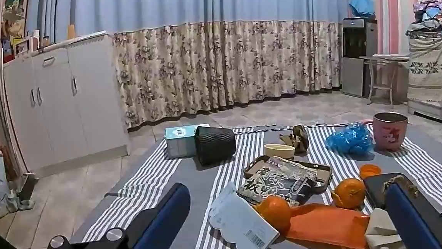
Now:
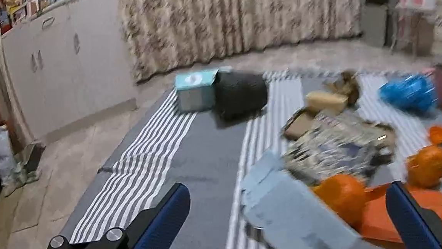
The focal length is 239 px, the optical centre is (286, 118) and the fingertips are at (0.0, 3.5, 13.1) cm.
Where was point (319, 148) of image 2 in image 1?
[265, 181]
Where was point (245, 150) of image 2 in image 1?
[216, 184]
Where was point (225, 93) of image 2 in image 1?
[202, 144]
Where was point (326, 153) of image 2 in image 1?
[270, 185]
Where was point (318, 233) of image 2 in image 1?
[253, 231]
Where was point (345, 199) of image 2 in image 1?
[272, 209]
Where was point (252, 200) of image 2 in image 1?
[215, 212]
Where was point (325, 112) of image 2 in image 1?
[274, 157]
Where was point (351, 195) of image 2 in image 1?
[276, 207]
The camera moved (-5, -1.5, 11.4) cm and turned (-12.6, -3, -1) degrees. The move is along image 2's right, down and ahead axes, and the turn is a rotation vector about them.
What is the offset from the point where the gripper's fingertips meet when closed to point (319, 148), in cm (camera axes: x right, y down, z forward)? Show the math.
Same point in image 1: (265, 181)
Lens distortion: small
With the camera's turn undone = (265, 181) rotated by (12.6, 3, 1) degrees = (277, 127)
Disparity in x = 277 - 319 = -42 px
Pixels from centre = 277 - 286 = -9 px
Depth = (focal length * move right - pixels from centre * move ahead) / disparity = (239 * (-5) - (-9) * 11.4) / (-42) = (-1195 - (-102.6)) / (-42) = -1092.4 / (-42) = 26.0 cm
Right of the camera = (x - centre x) * depth / focal length = (319 - 286) * 26.0 / 239 = 3.6 cm
Down from the camera = (y - centre y) * depth / focal length = (148 - 118) * 26.0 / 239 = 3.3 cm
Offset = (right, down, depth) - fingertips = (3.6, 3.3, 26.0) - (0.0, 3.5, 13.1) = (3.6, -0.2, 12.9) cm
Would closing now pinch that exact spot? no
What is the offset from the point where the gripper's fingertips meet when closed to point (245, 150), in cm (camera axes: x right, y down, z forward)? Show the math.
Same point in image 1: (216, 184)
Lens distortion: too large to triangulate
Depth by eye: about 29.4 cm
Right of the camera = (x - centre x) * depth / focal length = (245 - 286) * 29.4 / 239 = -5.0 cm
Down from the camera = (y - centre y) * depth / focal length = (150 - 118) * 29.4 / 239 = 3.9 cm
Offset = (right, down, depth) - fingertips = (-5.0, 3.9, 29.4) - (0.0, 3.5, 13.1) = (-5.0, 0.4, 16.3) cm
Would closing now pinch that exact spot? no
